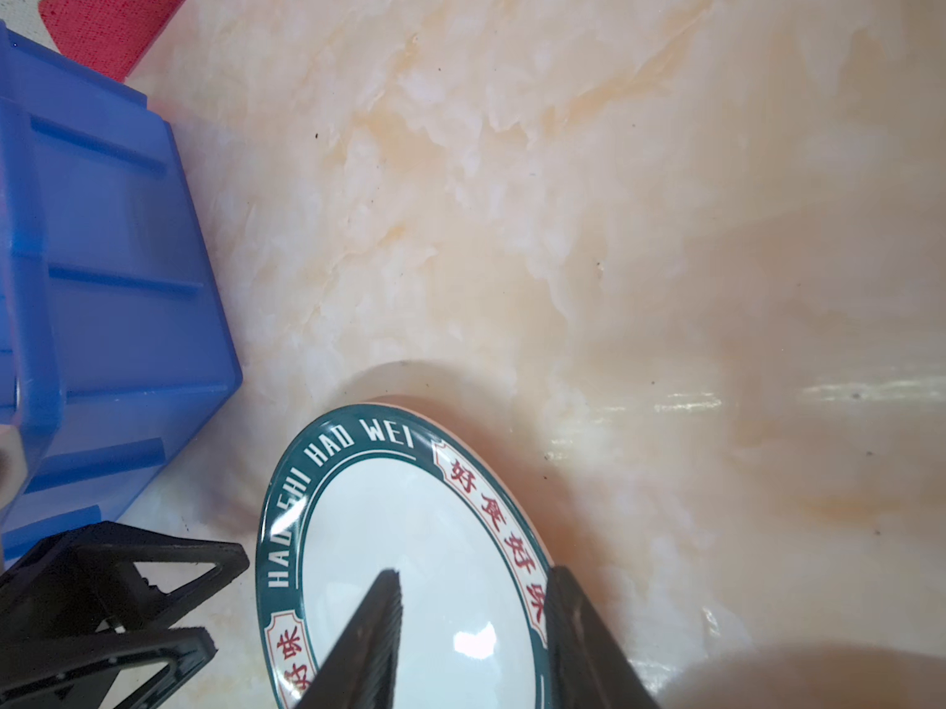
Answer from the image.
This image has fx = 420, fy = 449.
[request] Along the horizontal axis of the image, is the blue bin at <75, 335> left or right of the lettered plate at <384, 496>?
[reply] Left.
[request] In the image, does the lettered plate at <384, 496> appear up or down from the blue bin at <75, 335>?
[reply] Down.
